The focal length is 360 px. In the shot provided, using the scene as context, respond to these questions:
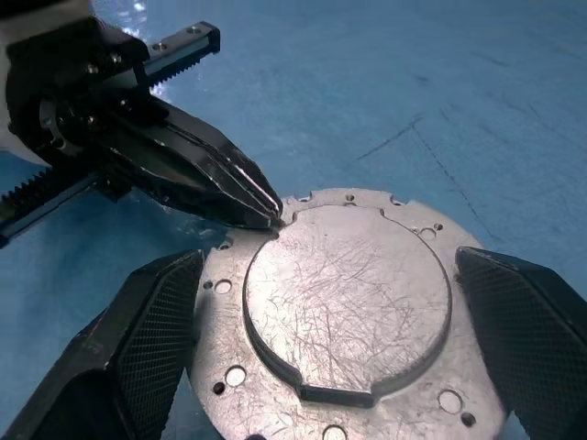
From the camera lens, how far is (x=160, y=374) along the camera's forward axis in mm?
73

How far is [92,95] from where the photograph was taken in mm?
116

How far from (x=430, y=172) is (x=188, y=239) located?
0.129 meters

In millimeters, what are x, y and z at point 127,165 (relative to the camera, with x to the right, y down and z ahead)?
(-55, -19, 122)

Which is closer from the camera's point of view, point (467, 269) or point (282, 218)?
point (467, 269)

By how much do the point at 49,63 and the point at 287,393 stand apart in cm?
11.4

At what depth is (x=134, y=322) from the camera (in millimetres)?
65

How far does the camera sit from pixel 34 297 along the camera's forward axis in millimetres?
146

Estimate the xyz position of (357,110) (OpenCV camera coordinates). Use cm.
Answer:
(4.3, -7.1, 23.1)

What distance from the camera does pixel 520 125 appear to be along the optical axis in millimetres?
220

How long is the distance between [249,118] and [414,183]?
10.8 centimetres

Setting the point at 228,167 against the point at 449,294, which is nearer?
the point at 449,294

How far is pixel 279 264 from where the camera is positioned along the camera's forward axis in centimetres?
10.3

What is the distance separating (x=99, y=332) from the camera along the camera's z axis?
0.206 ft

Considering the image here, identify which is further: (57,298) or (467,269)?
(57,298)

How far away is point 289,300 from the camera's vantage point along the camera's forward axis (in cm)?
9.5

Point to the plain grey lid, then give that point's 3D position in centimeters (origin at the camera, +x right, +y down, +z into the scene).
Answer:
(348, 303), at (1.5, 2.1, 9.2)

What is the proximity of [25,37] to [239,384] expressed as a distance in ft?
0.382
